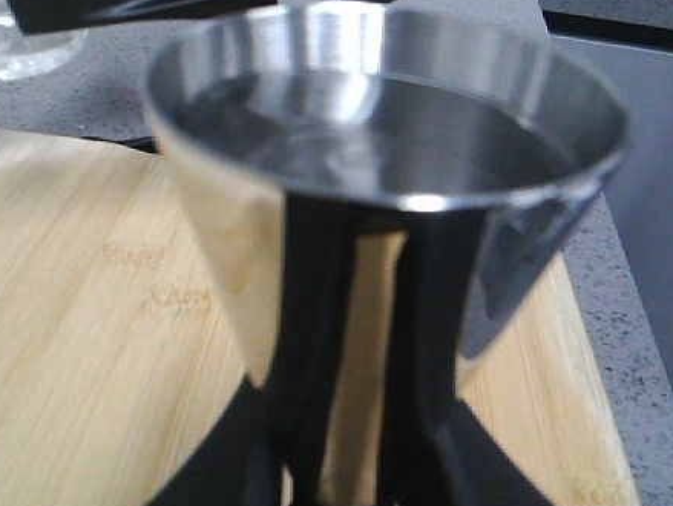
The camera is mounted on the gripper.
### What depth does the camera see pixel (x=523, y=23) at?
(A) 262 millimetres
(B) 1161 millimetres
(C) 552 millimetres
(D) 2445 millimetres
(C) 552 millimetres

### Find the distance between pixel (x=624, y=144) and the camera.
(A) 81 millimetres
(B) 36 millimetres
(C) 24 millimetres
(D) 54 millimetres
(A) 81 millimetres

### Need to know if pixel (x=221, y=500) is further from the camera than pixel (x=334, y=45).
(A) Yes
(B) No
(B) No

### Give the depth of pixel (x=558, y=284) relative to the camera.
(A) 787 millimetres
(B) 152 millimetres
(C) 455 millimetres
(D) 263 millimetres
(D) 263 millimetres

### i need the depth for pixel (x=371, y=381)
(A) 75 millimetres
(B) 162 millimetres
(A) 75 millimetres

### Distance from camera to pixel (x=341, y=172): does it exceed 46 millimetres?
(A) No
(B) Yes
(B) Yes

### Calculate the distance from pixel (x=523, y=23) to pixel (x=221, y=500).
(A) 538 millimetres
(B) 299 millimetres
(A) 538 millimetres

